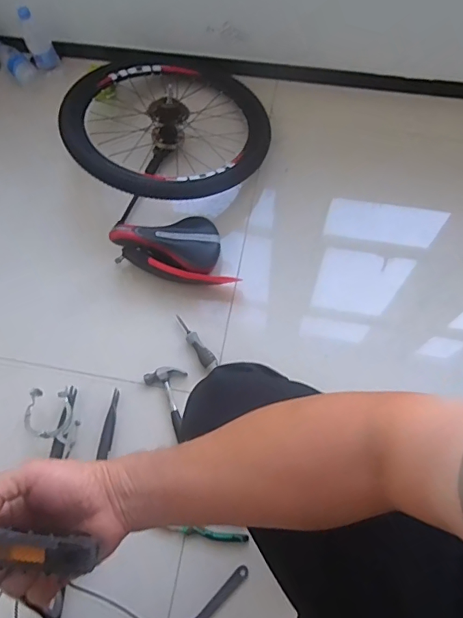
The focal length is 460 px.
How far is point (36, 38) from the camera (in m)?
1.242
